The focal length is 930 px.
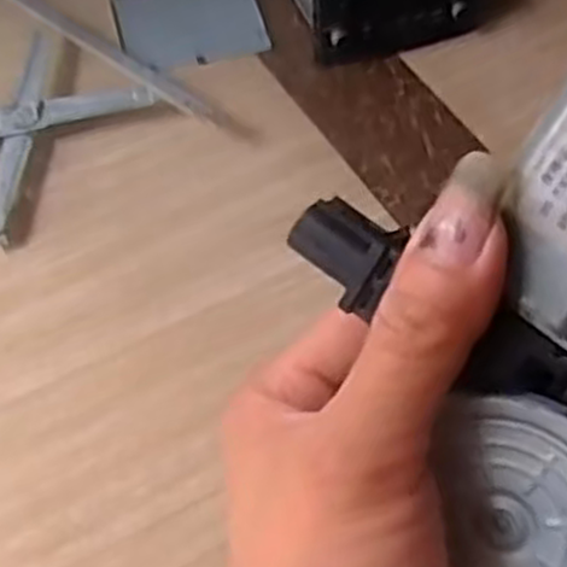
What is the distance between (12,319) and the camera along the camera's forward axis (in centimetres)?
94.5

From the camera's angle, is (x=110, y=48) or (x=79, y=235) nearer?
(x=79, y=235)

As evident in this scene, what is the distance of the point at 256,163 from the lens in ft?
3.413

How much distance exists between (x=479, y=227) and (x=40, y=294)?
2.680 feet

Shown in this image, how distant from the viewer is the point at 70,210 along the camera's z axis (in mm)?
1016

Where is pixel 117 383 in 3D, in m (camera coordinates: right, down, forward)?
(-0.161, 0.097, 0.907)

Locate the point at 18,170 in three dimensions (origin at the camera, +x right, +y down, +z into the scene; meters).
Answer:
(-0.293, -0.125, 1.039)

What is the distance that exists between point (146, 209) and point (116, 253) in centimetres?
6.4

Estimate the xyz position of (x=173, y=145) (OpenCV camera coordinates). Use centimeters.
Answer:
(-12.5, -15.7, 106.2)

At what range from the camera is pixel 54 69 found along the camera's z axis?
1.129 meters

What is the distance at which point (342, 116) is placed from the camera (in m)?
1.086

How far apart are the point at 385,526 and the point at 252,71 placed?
974mm

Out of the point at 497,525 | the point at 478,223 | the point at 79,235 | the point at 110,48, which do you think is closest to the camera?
the point at 478,223

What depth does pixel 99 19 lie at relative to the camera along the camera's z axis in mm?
1172

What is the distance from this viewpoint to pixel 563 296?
203 millimetres

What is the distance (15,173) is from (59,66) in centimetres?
17.1

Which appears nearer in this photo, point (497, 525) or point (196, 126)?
point (497, 525)

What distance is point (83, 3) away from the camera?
118.6cm

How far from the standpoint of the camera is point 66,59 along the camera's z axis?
1.139 meters

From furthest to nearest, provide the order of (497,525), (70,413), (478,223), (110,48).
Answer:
(110,48)
(70,413)
(497,525)
(478,223)

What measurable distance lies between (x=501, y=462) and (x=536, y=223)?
0.188 ft

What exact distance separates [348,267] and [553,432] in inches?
2.46
